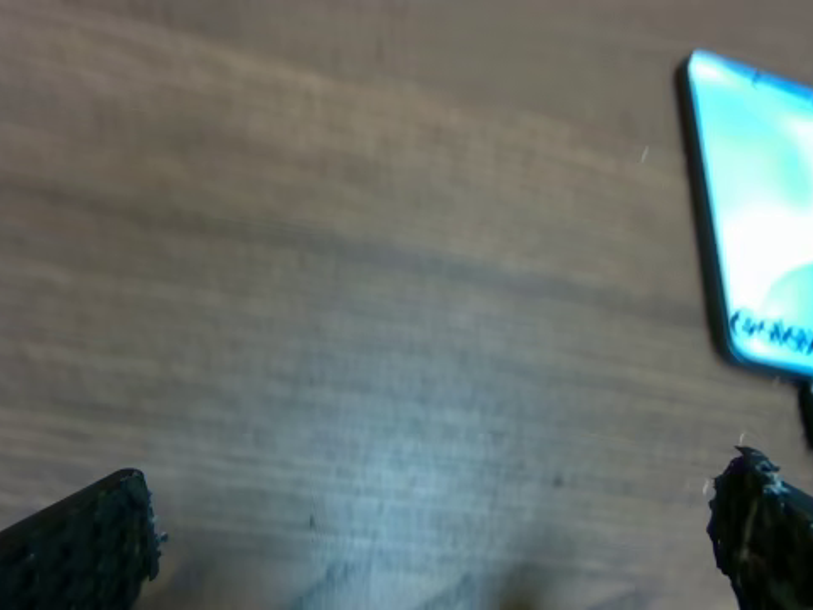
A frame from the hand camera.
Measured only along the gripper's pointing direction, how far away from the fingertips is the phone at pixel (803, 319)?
For the fingertips to be even with the phone at pixel (803, 319), the arm must advance 0.101 m.

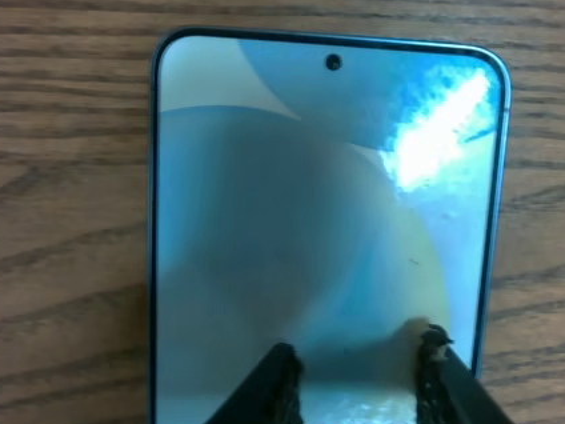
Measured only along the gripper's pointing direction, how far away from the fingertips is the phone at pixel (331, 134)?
For the fingertips to be even with the phone at pixel (331, 134), the arm must advance 0.018 m.

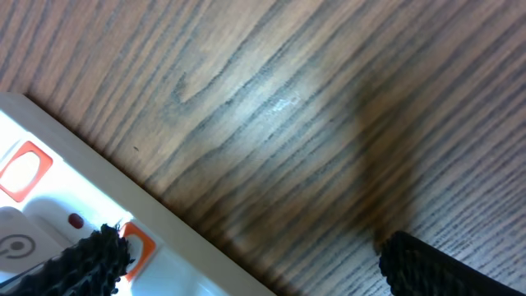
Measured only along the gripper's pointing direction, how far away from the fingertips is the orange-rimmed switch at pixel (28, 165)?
For the fingertips to be even with the orange-rimmed switch at pixel (28, 165), the arm must advance 0.021 m.

